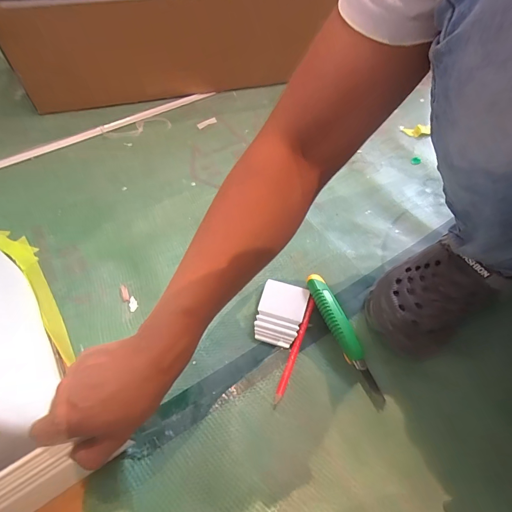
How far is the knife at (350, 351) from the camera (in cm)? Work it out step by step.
Edges: (310, 274), (384, 404)
Actual size across the view ≈ 21.8 cm
Size in pixels = √((384 − 310)² + (404 − 274)²) = 150 px
Focal length ≈ 330 px
Depth = focal length × actual size ÷ size in pixels = 330 × 21.8 ÷ 150 = 48.0 cm
